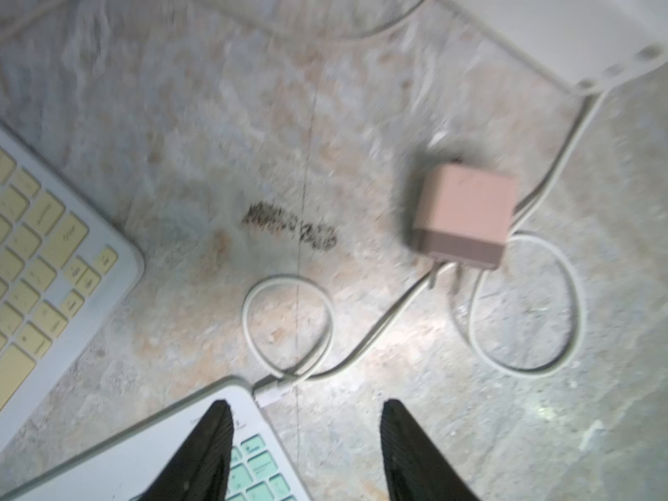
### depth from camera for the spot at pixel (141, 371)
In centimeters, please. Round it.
It's about 17 centimeters away.

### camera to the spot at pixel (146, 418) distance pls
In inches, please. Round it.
The depth is 7 inches.

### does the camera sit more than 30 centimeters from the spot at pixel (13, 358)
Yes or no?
no

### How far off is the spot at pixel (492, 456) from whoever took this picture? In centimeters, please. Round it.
It's 19 centimeters away.

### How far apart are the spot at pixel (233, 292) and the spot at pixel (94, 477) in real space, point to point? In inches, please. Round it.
They're about 6 inches apart.

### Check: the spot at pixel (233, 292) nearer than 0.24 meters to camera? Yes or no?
yes

